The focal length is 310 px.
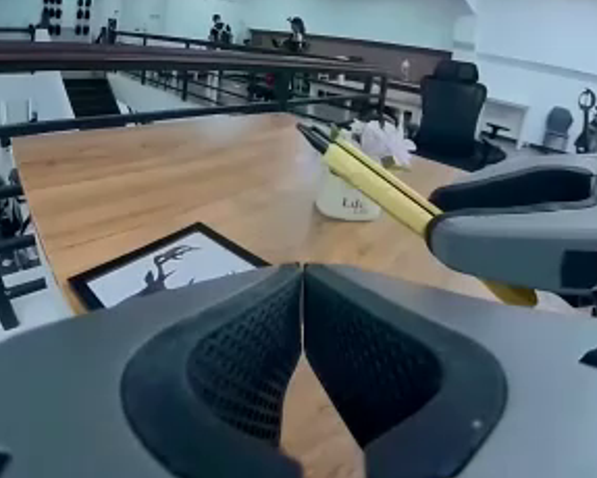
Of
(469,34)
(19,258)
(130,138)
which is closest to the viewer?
(130,138)

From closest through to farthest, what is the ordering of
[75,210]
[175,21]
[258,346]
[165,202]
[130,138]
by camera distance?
[258,346], [75,210], [165,202], [130,138], [175,21]

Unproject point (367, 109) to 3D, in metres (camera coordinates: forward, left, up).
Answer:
(2.567, -0.620, 1.112)

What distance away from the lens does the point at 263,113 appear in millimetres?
1306

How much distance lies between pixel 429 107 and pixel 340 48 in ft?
11.933

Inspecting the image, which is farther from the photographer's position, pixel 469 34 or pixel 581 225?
pixel 469 34

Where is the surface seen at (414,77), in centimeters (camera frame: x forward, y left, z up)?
(469.9, -205.9, 263.9)

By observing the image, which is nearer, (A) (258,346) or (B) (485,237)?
(A) (258,346)

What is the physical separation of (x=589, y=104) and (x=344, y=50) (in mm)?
4135

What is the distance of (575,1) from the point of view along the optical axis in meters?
2.927

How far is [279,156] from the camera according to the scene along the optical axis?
31.73 inches

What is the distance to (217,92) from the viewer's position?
363.0 centimetres

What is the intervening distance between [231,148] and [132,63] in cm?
43.3

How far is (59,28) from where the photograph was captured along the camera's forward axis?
412.7 centimetres

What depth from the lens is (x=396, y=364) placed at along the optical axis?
0.263ft

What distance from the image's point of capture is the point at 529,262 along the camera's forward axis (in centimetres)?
12.7

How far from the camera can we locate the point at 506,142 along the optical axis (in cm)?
451.7

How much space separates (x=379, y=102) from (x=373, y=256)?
229.8 centimetres

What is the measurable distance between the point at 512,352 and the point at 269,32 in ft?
20.586

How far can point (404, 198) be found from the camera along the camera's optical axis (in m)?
0.164

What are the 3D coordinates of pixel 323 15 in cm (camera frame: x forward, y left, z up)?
(466.7, -48.1, 397.2)

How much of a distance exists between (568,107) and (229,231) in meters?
5.790
